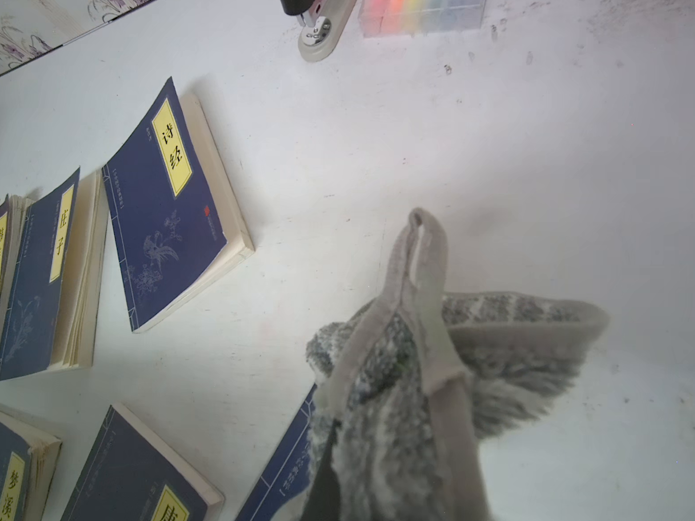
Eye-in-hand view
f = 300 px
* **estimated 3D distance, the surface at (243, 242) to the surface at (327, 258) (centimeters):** 6.9
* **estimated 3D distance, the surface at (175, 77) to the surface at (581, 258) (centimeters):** 42.1
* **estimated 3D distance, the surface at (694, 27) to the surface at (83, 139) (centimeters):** 57.8
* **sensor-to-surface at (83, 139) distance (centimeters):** 37.8
